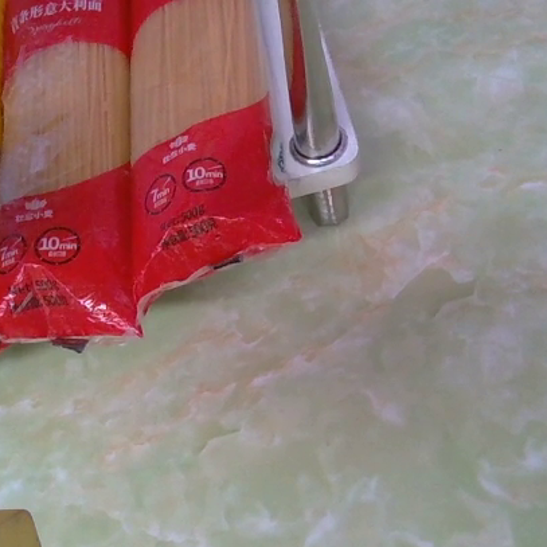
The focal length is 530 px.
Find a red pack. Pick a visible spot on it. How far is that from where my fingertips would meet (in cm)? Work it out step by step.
Where the fingertips would meet: pixel (297, 528), depth ≈ 9.3 cm
Red pack: pixel (210, 207), depth ≈ 22.9 cm
Forward = object depth − fingertip depth = 22.9 − 9.3 = 13.6 cm
Right of the fingertips ≈ -3.5 cm
Down from the fingertips ≈ -8.7 cm
Total distance = √(forward² + right² + down²) = √(13.6² + (-3.5)² + (-8.7)²) = 16.5 cm
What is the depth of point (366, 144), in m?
0.360
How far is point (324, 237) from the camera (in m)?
0.337
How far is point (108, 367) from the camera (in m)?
0.329
